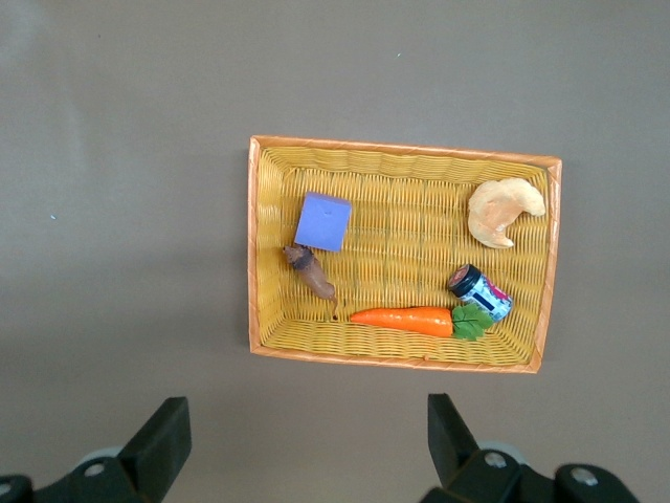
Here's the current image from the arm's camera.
Operator: How far ahead of your fingertips is the tan bread-like toy at 496,204, counting only the way the gripper faces in mm?
Robot: 360
Operator: To get the tool pointing straight at the tan bread-like toy at 496,204, which way do I go and by how much in mm? Use signs: + is right and down.
Robot: (+217, -80)
Operator: Estimate the left/right move needed to align the gripper with the basket at 408,238. Give it in mm. Count right as positive.
Robot: +115
